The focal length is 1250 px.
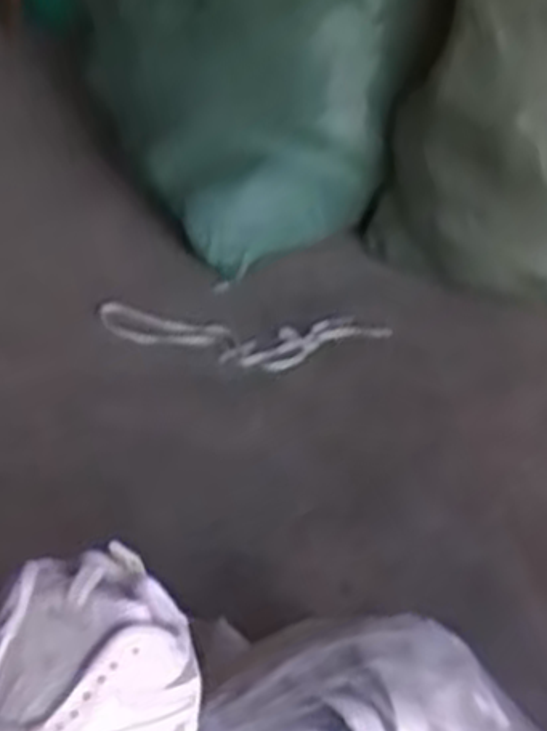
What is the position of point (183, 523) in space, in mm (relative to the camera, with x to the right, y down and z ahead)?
(-104, 184, 1439)

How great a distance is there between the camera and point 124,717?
2.085ft

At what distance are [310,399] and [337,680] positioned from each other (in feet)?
2.354

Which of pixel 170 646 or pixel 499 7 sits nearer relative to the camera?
pixel 170 646

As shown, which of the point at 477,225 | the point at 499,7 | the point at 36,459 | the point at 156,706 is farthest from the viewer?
the point at 477,225

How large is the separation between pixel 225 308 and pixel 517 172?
41.3 centimetres

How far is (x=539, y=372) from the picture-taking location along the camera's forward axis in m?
1.607

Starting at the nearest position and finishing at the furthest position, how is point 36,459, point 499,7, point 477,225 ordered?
point 36,459
point 499,7
point 477,225

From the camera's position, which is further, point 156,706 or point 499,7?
point 499,7

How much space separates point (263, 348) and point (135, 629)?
3.139ft

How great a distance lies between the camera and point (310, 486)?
145.6 centimetres

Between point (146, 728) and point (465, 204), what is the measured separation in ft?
3.603

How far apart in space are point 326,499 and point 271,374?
0.203 metres

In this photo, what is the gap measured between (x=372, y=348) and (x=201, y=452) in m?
0.261

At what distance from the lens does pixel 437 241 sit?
65.98 inches

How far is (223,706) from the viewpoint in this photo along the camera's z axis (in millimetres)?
848

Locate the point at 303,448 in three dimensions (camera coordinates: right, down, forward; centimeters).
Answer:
(3.7, 10.0, 149.6)

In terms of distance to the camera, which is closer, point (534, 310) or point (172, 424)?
point (172, 424)

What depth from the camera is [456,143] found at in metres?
1.569

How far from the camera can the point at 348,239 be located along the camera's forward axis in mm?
1741

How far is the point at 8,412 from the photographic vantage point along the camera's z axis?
1.289m

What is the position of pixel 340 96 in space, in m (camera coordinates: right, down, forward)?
(0.087, -0.345, 1.642)

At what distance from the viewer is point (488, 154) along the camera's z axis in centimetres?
155.8
